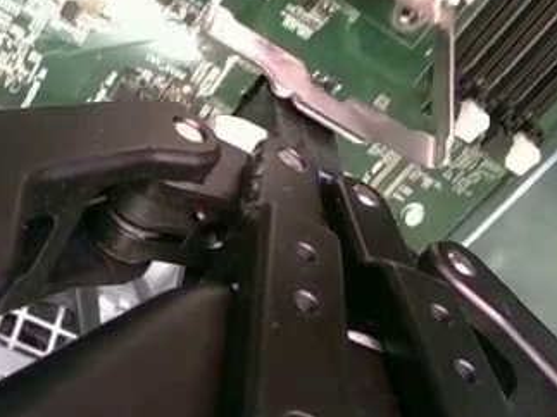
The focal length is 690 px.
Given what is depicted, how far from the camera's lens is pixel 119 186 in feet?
0.346

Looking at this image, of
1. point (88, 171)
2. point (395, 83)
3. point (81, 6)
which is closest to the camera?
point (88, 171)

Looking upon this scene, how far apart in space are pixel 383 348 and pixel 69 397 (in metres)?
0.046

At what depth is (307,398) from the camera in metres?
0.070

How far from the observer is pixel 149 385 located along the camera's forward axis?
0.070 metres

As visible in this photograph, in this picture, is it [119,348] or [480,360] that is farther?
[480,360]

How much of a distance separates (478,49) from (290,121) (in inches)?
3.10

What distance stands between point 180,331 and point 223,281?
0.018 m

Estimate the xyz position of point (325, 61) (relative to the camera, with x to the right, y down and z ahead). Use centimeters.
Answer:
(1.3, -4.3, 19.9)

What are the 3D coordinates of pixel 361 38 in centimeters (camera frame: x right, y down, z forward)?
(2.4, -4.9, 19.6)

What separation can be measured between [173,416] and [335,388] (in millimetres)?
17

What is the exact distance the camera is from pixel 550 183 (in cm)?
21.3

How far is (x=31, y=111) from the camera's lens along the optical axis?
94 millimetres

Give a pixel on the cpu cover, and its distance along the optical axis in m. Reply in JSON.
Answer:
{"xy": [445, 80], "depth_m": 0.193}

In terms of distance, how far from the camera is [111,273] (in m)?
0.107

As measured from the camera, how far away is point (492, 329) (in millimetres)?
110

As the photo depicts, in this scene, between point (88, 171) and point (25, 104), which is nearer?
point (88, 171)

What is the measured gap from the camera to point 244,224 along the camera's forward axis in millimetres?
103
